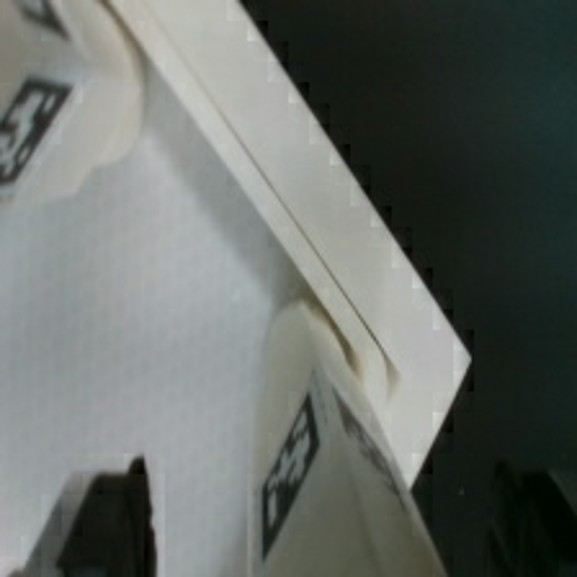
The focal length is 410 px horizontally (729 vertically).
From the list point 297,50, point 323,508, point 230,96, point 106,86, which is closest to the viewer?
point 323,508

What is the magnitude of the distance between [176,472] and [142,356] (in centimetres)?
3.3

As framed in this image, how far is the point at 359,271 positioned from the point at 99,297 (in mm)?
110

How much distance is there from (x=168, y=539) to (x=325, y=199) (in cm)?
11.4

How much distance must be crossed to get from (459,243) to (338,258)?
0.222ft

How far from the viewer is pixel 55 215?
0.17 meters

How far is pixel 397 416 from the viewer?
0.16 metres

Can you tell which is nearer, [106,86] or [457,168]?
[106,86]

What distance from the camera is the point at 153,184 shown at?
17.2cm

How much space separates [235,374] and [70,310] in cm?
7.1

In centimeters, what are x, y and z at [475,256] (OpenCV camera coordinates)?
(8.4, -0.7, 18.8)

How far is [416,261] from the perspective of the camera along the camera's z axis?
186 millimetres

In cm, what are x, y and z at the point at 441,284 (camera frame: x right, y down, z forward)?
(6.9, 0.0, 18.8)

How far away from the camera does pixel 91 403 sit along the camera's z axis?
17.9cm

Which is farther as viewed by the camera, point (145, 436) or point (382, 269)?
point (145, 436)

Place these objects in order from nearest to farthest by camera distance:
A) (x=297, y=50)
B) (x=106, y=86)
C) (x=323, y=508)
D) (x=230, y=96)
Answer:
(x=323, y=508) < (x=106, y=86) < (x=230, y=96) < (x=297, y=50)

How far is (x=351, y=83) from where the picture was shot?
176 mm

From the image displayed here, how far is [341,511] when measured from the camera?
75 mm

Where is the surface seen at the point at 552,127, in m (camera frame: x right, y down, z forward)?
(0.118, -0.040, 0.185)

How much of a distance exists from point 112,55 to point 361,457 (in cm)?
10.5

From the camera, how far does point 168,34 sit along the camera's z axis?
142 mm

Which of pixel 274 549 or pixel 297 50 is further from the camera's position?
pixel 297 50

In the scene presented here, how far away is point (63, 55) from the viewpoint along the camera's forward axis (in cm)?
9.2
